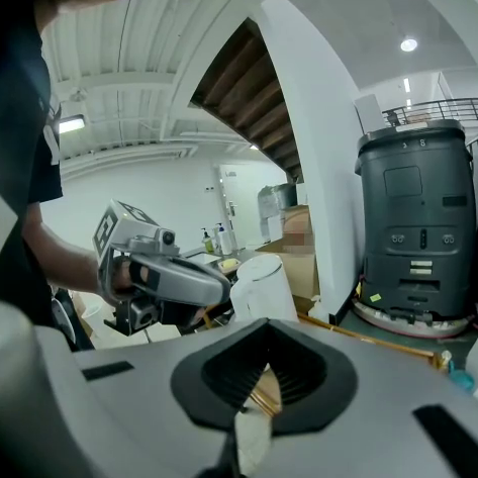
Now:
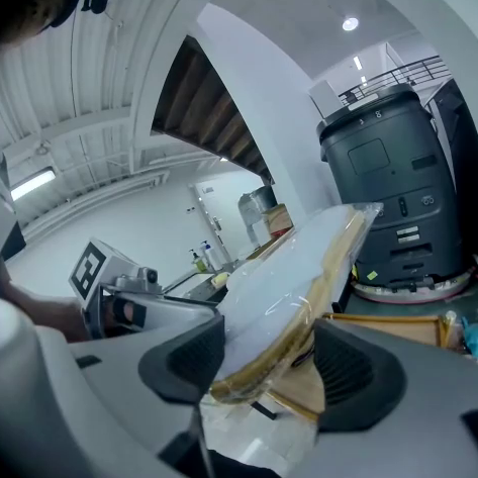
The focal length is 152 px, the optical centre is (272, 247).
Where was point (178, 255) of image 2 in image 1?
[189, 230]
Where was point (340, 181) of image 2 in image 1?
[368, 198]
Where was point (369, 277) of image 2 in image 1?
[372, 298]
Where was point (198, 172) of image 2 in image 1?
[226, 154]
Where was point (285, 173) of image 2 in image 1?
[317, 176]
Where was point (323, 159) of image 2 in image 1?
[357, 171]
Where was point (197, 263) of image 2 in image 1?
[206, 243]
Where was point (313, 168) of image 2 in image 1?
[345, 178]
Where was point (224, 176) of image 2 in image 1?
[250, 164]
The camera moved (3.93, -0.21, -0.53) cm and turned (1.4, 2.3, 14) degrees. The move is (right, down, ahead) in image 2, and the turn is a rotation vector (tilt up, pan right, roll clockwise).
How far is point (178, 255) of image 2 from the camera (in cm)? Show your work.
Same point in image 1: (189, 230)
Lens distortion: too large to triangulate
Depth by eye ≈ 267.8 cm
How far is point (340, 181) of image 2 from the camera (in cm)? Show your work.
Same point in image 1: (368, 198)
Lens distortion: too large to triangulate
Depth by eye ≈ 70.0 cm
